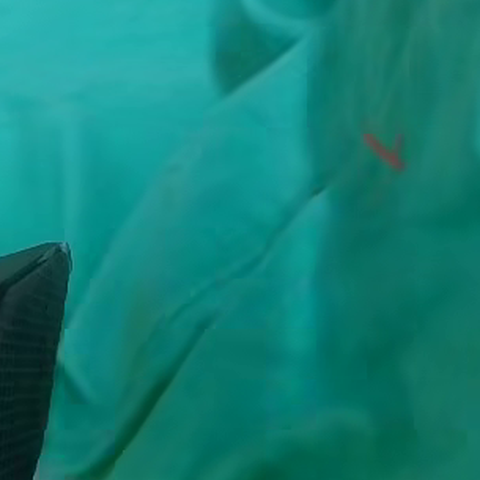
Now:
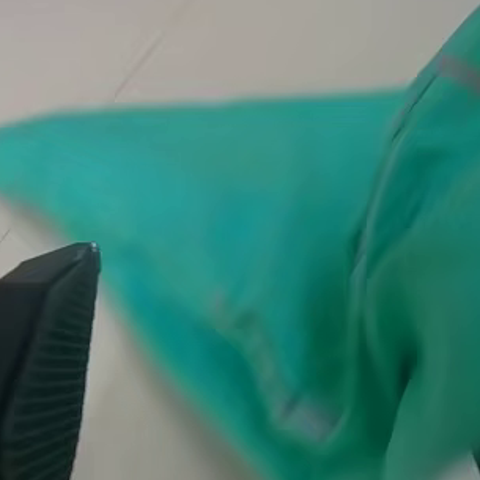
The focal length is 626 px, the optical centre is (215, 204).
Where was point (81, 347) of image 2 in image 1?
on the gripper
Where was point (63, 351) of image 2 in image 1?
on the gripper
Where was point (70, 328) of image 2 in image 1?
on the gripper
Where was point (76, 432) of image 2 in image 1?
on the gripper
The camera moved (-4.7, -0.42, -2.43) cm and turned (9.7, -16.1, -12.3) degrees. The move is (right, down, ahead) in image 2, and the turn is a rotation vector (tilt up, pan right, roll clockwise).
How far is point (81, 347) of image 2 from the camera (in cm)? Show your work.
In image 1: it moves with the camera, so can't triangulate
Depth ≈ 9.1 cm
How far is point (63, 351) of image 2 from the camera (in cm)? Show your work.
In image 1: it moves with the camera, so can't triangulate
Depth ≈ 8.1 cm
